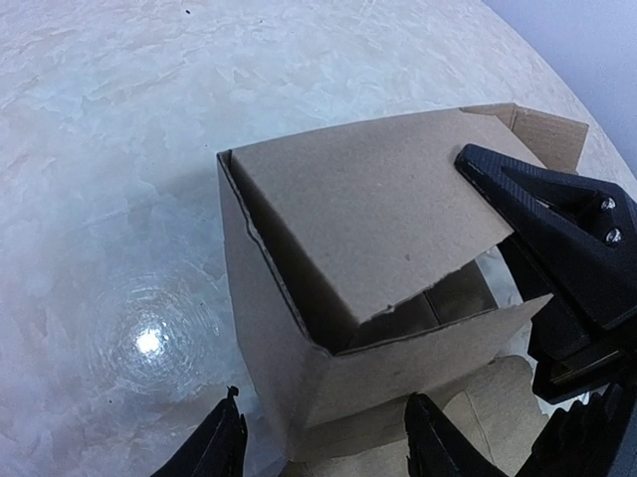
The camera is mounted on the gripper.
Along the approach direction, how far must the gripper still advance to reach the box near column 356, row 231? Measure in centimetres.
1.5 centimetres
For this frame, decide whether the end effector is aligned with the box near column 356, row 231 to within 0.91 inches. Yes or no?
no
